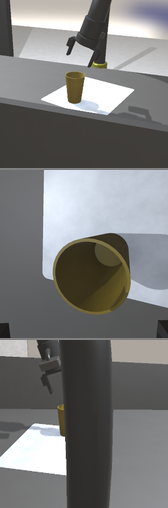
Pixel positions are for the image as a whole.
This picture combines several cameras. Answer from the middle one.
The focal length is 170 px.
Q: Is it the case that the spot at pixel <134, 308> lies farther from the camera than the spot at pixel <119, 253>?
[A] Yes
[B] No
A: A
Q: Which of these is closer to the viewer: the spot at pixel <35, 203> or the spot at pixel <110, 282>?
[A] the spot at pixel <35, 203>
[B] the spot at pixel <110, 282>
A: B
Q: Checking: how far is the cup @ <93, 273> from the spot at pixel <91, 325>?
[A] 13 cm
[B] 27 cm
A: A
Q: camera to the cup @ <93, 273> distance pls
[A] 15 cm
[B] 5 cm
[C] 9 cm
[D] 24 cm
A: D
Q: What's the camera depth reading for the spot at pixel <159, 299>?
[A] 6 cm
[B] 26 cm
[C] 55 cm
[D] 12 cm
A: B
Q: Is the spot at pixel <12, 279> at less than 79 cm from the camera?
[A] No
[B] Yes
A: B
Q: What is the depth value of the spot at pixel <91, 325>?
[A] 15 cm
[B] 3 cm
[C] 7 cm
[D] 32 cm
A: D
